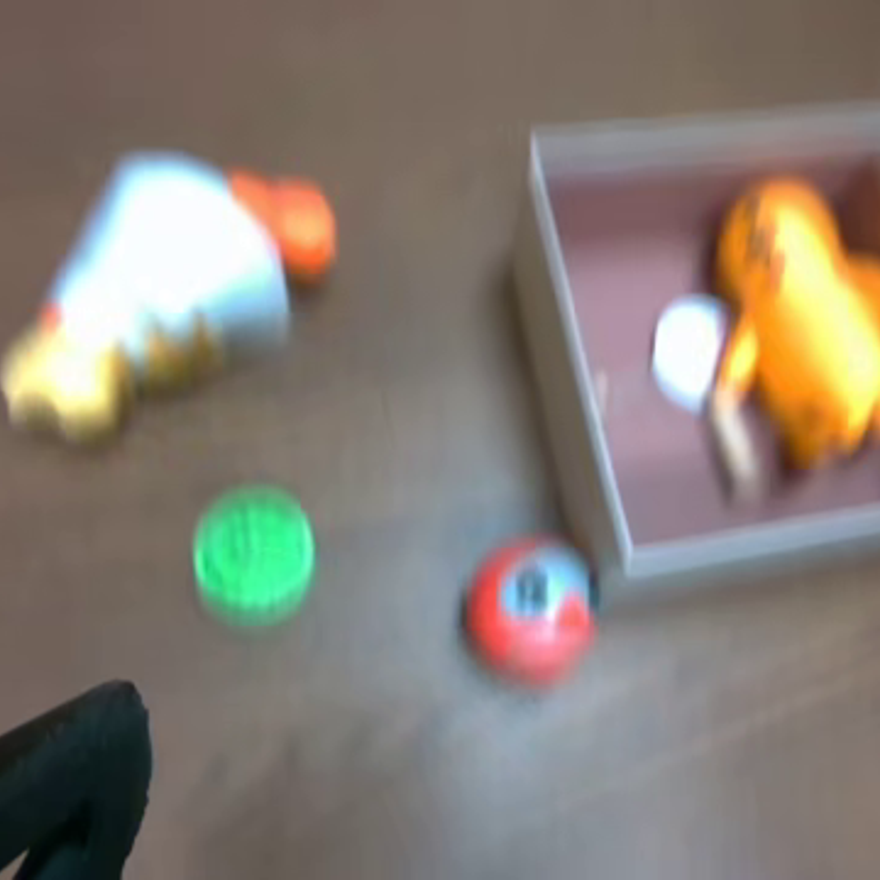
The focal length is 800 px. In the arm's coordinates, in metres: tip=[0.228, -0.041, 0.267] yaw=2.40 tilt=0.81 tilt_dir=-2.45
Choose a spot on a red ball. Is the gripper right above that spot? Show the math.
Red ball: pixel (529, 609)
Spot straight below the gripper: (444, 723)
Gap right in the picture ≈ 0.030 m
Gap up in the picture ≈ 0.044 m
Picture right, in the arm's axes = (cos(yaw), sin(yaw)) = (cos(2.40), sin(2.40)) = (-0.737, 0.675)
Picture up, in the arm's axes = (-sin(yaw), cos(yaw)) = (-0.675, -0.737)
Move = gap right × picture right + gap up × picture up = 0.030 × (-0.737, 0.675) + 0.044 × (-0.675, -0.737) = (-0.052, -0.012) m
Goal = tip + move = (0.228, -0.041) + (-0.052, -0.012) = (0.176, -0.053) m
Distance to move = √((-0.052)² + (-0.012)²) = 0.053 m
Lined up (within 0.02 m)? 0.053 ≥ 0.02, so no
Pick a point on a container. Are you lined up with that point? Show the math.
Container: pixel (614, 289)
Spot straight below the gripper: (444, 723)
Gap right in the picture ≈ 0.082 m
Gap up in the picture ≈ 0.227 m
Picture right, in the arm's axes = (cos(yaw), sin(yaw)) = (cos(2.40), sin(2.40)) = (-0.737, 0.675)
Picture up, in the arm's axes = (-sin(yaw), cos(yaw)) = (-0.675, -0.737)
Move = gap right × picture right + gap up × picture up = 0.082 × (-0.737, 0.675) + 0.227 × (-0.675, -0.737) = (-0.214, -0.112) m
Goal = tip + move = (0.228, -0.041) + (-0.214, -0.112) = (0.014, -0.153) m
Distance to move = √((-0.214)² + (-0.112)²) = 0.242 m
Lined up (within 0.02 m)? 0.242 ≥ 0.02, so no
